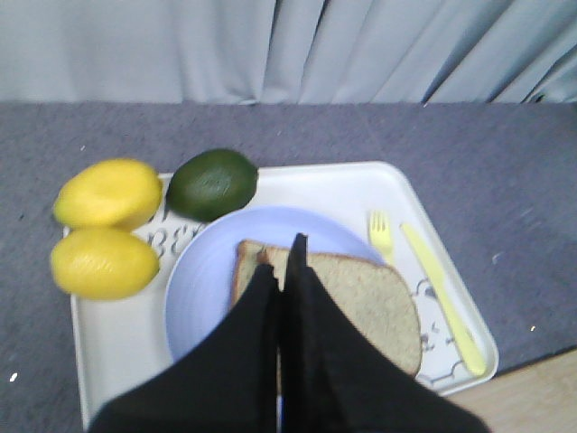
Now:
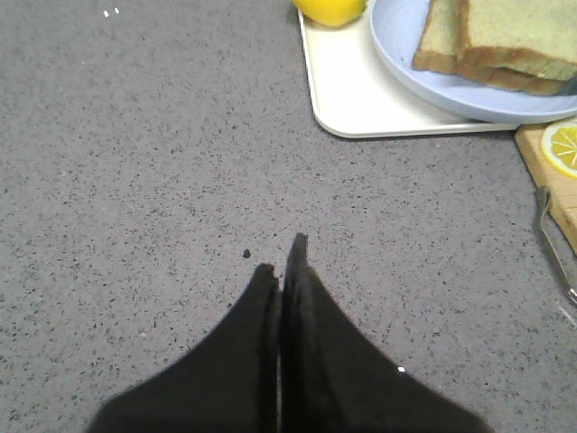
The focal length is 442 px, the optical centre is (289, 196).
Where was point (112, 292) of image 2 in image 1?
out of view
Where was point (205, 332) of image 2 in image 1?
out of view
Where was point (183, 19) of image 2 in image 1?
out of view
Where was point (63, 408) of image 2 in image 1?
out of view
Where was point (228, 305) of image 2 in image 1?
out of view
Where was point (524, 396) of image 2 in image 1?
out of view
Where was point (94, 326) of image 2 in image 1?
out of view
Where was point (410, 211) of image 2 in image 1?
out of view
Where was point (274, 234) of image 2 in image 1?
out of view
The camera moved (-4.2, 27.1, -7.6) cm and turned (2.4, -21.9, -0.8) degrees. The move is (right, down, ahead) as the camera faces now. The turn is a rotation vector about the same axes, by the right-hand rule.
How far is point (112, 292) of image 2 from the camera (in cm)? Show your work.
Match in image 1: out of view, so can't triangulate
Estimated depth ≈ 30.2 cm
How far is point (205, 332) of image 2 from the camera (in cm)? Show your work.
Match in image 1: out of view, so can't triangulate
Estimated depth ≈ 28.8 cm
